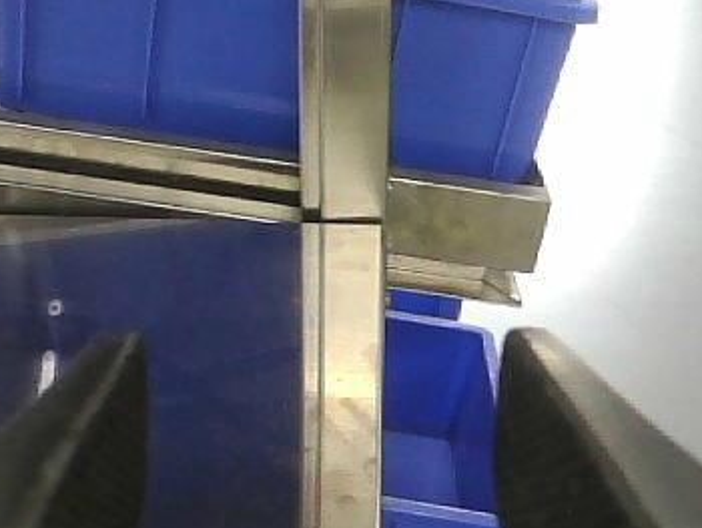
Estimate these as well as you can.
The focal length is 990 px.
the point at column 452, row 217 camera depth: 78.9 cm.
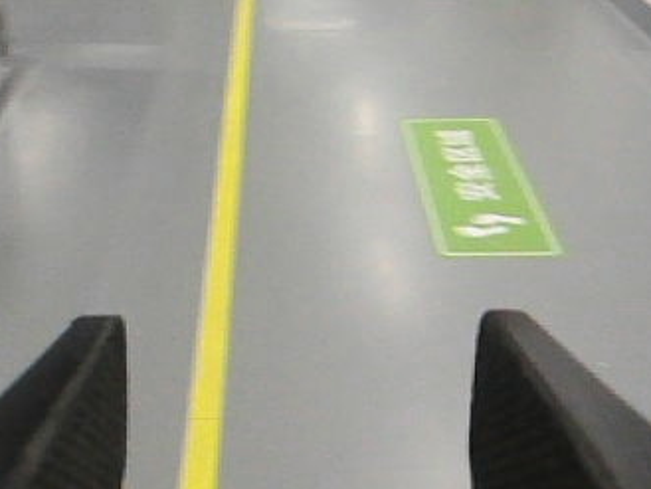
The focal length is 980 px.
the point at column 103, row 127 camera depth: 275.5 cm.
